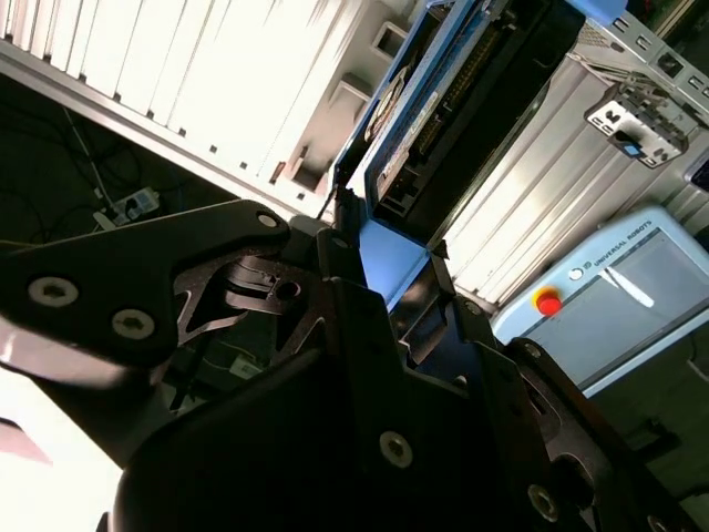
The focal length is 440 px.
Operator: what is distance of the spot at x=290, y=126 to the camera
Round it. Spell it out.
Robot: Twenty inches.
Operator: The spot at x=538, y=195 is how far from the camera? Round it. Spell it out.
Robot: Twenty-two inches.
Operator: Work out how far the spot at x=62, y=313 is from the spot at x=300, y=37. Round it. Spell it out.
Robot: Nineteen inches.
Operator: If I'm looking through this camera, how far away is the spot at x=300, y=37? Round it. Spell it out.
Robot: Eighteen inches.
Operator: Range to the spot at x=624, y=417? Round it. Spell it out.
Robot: Seventy-seven inches.
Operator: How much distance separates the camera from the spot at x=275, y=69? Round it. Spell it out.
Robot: Nineteen inches.
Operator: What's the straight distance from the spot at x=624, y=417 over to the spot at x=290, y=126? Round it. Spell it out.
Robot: Eighty-three inches.
